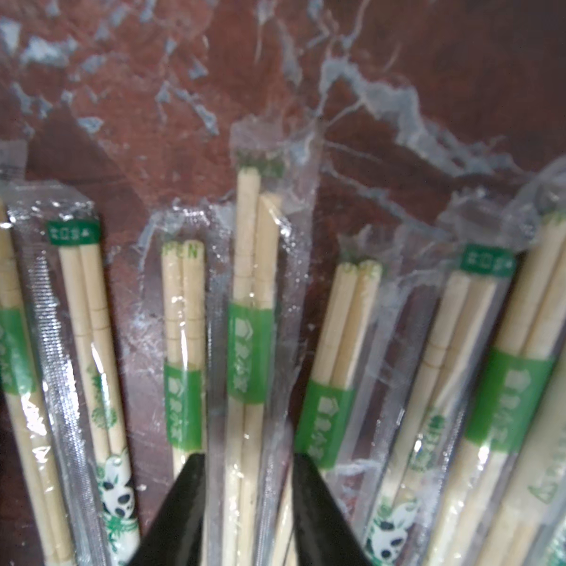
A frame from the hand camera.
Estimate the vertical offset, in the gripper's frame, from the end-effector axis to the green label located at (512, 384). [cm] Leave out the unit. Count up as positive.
3.0
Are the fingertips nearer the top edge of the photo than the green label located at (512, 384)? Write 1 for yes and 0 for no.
0
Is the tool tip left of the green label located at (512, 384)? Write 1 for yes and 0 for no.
1
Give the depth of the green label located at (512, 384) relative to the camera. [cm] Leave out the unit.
8.2
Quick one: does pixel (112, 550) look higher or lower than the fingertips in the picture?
lower
